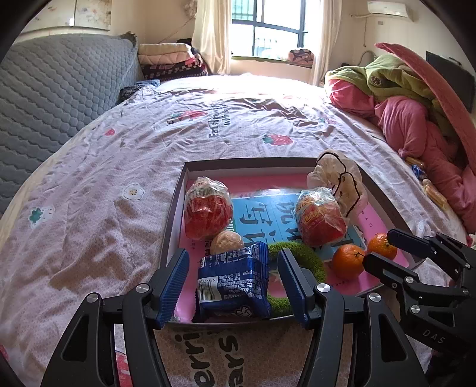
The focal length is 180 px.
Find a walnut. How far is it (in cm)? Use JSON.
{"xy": [228, 242], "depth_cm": 16.8}
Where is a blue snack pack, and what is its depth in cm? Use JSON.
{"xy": [235, 282], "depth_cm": 12.7}
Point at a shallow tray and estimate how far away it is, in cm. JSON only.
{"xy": [175, 208], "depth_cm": 21.2}
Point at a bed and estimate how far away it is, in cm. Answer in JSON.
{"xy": [104, 184], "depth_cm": 25.6}
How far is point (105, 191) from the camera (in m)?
0.245
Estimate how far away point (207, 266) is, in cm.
14.9
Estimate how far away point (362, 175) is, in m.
0.269
